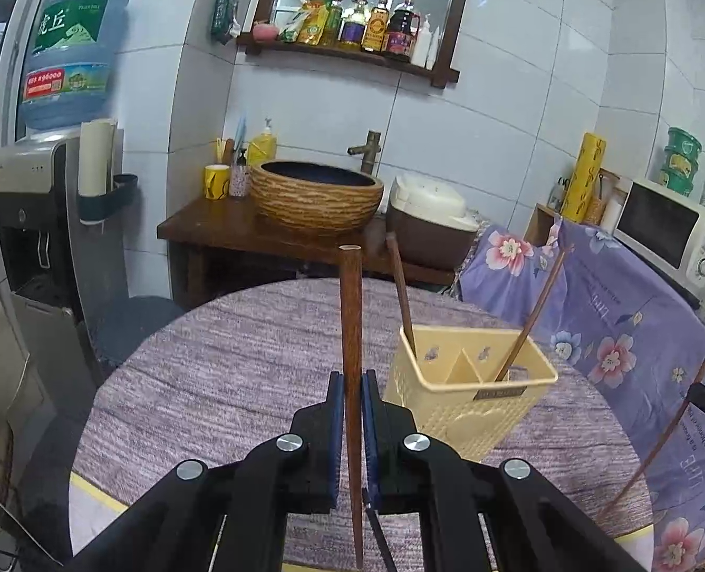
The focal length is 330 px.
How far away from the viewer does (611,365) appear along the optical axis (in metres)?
0.647

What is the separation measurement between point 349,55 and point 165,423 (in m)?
1.110

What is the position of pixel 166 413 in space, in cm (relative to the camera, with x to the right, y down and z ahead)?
(-20.8, 14.1, 29.9)

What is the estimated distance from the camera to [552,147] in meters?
1.083

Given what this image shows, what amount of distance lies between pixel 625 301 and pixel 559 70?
3.190 feet

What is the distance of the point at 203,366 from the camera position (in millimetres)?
372

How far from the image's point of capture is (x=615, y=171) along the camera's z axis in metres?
0.916

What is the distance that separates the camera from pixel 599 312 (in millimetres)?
772

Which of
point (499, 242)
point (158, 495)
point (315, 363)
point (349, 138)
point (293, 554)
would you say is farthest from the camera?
point (349, 138)

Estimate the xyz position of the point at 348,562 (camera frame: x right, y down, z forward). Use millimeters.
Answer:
(-3, 239, 205)

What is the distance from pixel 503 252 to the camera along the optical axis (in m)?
0.811

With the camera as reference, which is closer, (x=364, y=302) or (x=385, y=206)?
(x=364, y=302)

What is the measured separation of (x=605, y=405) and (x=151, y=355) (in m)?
0.743

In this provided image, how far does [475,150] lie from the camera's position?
1.107 metres

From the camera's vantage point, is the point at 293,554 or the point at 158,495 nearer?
the point at 158,495

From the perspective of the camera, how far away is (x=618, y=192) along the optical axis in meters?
0.841

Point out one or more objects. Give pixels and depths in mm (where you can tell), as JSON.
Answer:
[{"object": "thin dark utensil", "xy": [392, 565], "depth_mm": 202}, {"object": "purple-grey woven cloth", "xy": [226, 366], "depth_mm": 383}, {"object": "dark brown wooden chopstick", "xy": [350, 344]}, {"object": "cream-yellow perforated plastic utensil holder", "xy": [463, 408], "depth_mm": 232}]

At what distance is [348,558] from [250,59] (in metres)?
1.325
